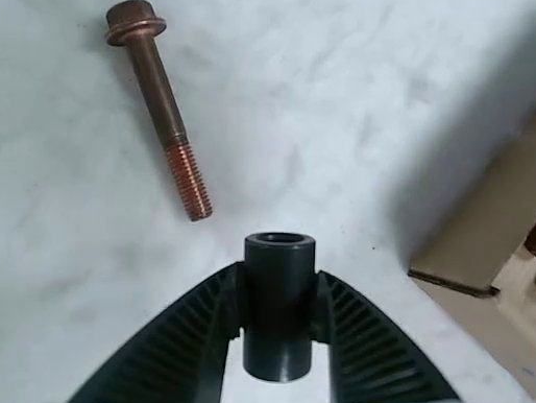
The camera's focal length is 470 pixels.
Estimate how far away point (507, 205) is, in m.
0.15
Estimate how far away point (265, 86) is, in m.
0.17
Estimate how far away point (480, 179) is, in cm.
17.8
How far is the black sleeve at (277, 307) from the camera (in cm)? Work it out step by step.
Physical span ≈ 1.7 cm
Opposite edges: (249, 307), (313, 307)
Span in the image = 313 - 249 = 64 px
Depth = focal length × physical span / span in the image = 470 × 1.7 / 64 = 12.5 cm
